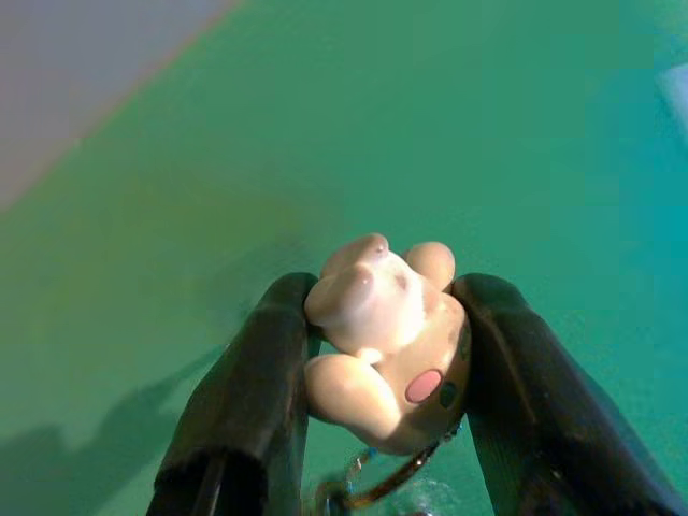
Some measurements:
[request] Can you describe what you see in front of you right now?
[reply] My two dark gripper fingers are holding a small, glossy cream figurine with rounded parts and a pink spot. A curved metal piece hangs below it. Behind it is a mostly plain green surface, with a greyish area in the upper left corner and a shadow at the lower left.
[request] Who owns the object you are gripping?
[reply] I can't tell from the photo.
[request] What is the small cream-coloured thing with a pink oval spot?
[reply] A small figurine, probably a keychain
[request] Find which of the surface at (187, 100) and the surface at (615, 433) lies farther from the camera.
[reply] the surface at (187, 100)
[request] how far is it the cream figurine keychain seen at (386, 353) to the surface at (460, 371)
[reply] about 1.4 cm
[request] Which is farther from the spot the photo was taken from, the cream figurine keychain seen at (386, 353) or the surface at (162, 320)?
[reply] the surface at (162, 320)
